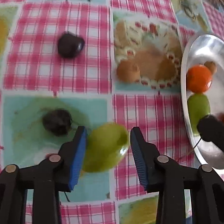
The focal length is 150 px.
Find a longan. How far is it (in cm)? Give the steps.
Pixel: (127, 71)
Edges: (127, 59), (129, 83)
Size in pixels = √((129 − 127)² + (83 − 59)²) = 24 px
Actual size ≈ 2.6 cm
Distance from the camera = focal length × actual size / size in pixels = 150 × 2.6 / 24 = 16.2 cm
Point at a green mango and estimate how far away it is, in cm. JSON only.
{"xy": [107, 147], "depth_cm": 12.3}
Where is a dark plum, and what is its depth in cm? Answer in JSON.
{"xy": [57, 122], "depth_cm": 12.4}
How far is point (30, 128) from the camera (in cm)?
13.4
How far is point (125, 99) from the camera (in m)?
0.169
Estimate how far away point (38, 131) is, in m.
0.136
